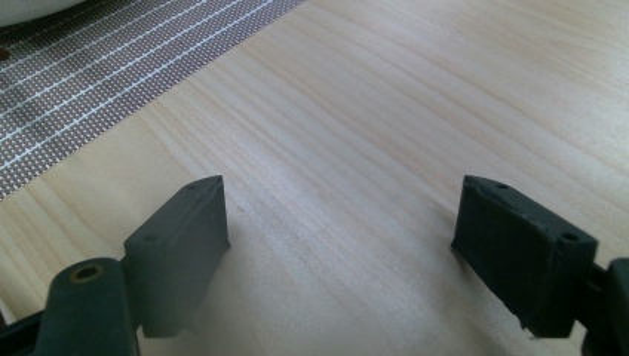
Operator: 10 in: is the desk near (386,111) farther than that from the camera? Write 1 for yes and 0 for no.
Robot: 0
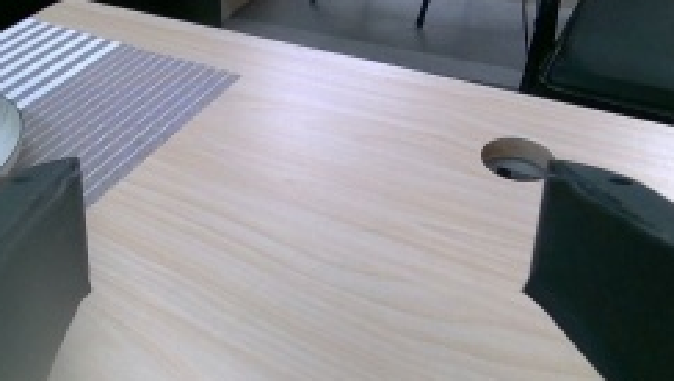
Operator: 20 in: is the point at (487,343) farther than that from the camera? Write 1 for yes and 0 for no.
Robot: 0
